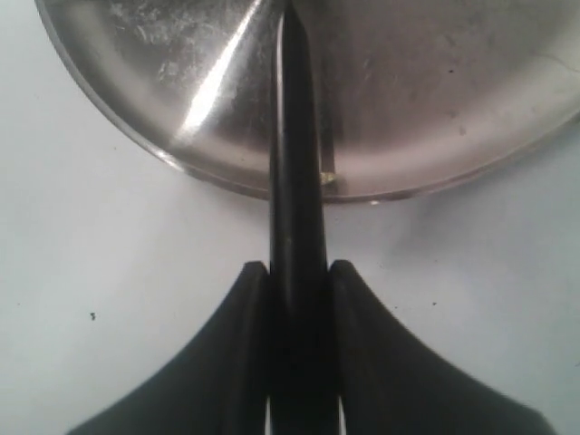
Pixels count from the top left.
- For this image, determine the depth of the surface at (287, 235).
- About 11.0 centimetres from the camera.
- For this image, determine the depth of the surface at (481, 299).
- About 16.2 centimetres from the camera.
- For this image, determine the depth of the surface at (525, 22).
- About 16.2 centimetres from the camera.
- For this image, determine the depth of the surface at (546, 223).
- About 15.9 centimetres from the camera.
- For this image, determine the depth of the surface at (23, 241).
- About 20.3 centimetres from the camera.
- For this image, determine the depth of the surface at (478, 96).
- About 16.5 centimetres from the camera.
